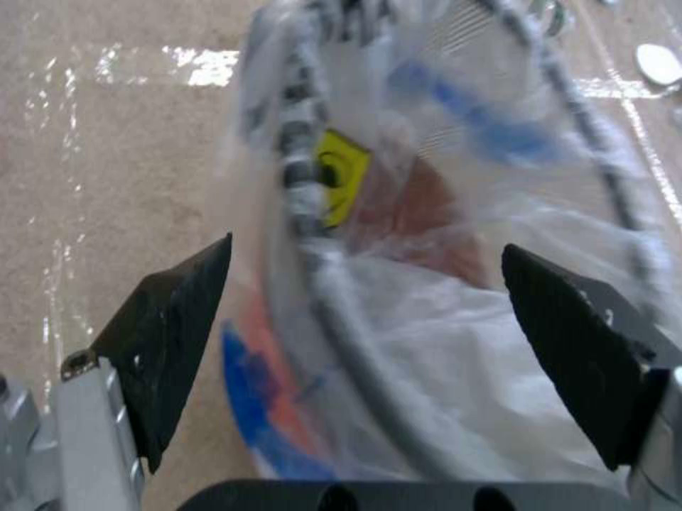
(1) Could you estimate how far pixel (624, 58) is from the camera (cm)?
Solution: about 93.9 centimeters
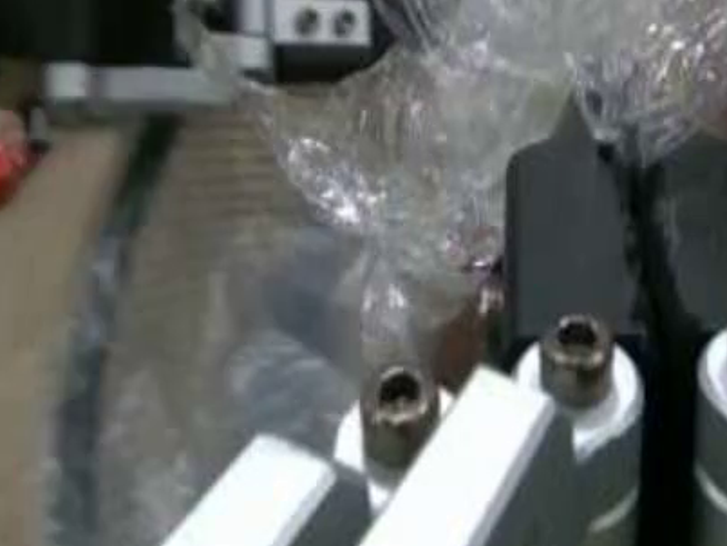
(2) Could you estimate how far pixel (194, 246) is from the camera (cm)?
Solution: about 23.0 centimeters
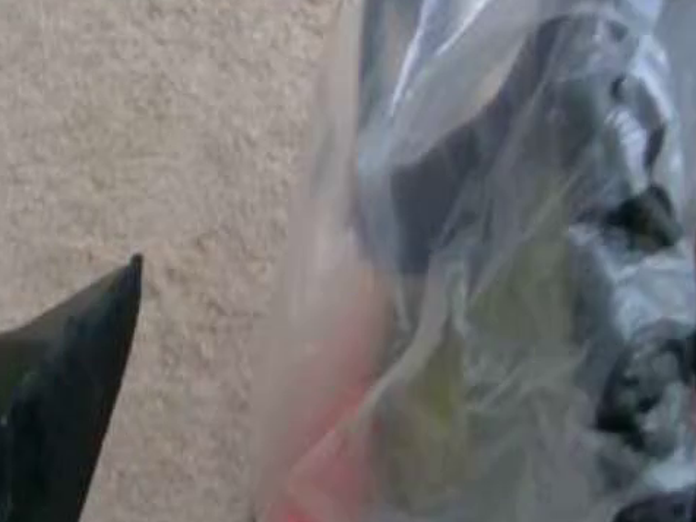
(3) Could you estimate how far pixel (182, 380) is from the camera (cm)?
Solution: about 33.7 centimeters
